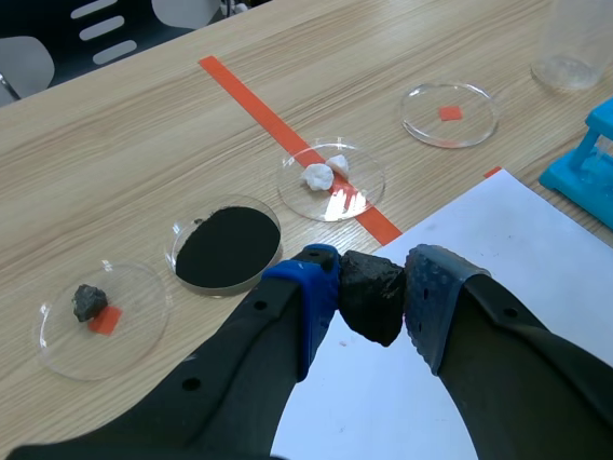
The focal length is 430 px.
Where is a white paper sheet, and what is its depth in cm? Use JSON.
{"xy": [371, 433], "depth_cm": 25.1}
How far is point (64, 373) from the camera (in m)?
0.279
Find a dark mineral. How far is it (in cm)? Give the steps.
Position in the image: (371, 282)
Edge pixels: (368, 338), (374, 256)
Size in pixels = sqrt((374 - 368)**2 + (338 - 256)**2) = 82 px
Actual size ~ 2.9 cm
Depth = focal length * actual size / size in pixels = 430 * 2.9 / 82 = 15.2 cm
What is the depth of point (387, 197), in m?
0.353
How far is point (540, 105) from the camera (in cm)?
40.9
